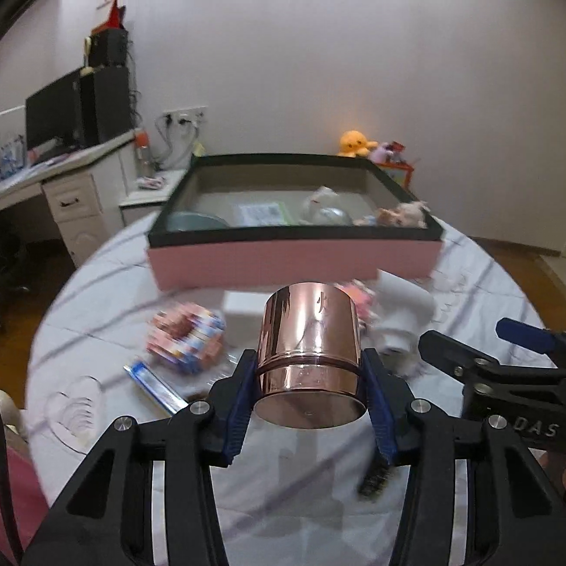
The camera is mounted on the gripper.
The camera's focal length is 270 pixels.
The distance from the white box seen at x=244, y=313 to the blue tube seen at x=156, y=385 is 74 mm.
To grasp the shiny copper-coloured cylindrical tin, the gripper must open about 39 mm.
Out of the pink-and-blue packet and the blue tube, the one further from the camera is the pink-and-blue packet.
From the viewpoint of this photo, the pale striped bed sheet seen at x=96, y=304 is 193 mm away.
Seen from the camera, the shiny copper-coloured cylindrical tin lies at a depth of 92 mm.
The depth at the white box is 167 mm.
